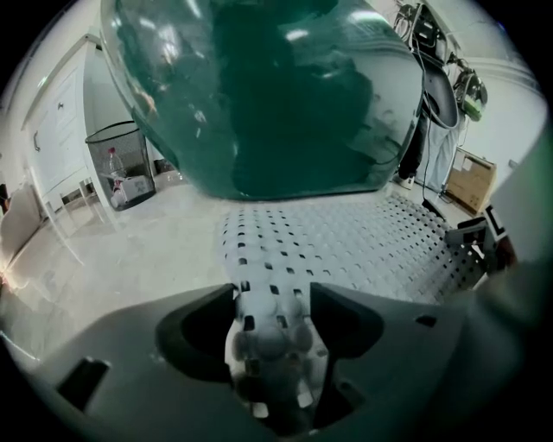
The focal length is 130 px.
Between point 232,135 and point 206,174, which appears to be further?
point 206,174

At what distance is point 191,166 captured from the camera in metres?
0.244

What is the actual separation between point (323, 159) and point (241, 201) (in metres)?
0.214

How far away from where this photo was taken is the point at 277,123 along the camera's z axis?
7.17 inches

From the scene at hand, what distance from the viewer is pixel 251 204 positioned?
0.308 m

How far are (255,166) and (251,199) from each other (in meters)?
0.091

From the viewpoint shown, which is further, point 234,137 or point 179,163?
point 179,163

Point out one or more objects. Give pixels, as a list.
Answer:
- tub [268,94]
- mat [346,242]
- wire bin [120,164]

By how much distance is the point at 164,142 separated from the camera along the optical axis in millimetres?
194

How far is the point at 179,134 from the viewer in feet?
0.590

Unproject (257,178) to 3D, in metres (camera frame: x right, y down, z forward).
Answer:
(-0.039, -0.091, 0.266)

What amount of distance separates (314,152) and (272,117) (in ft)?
0.342

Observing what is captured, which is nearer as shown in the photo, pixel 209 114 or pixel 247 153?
pixel 209 114

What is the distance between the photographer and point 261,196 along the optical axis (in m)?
0.304

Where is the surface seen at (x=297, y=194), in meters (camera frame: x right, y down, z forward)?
(0.055, -0.065, 0.314)

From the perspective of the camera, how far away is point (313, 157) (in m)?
0.243

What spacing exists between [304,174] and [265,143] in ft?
0.359

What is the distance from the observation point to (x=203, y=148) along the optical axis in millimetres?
207
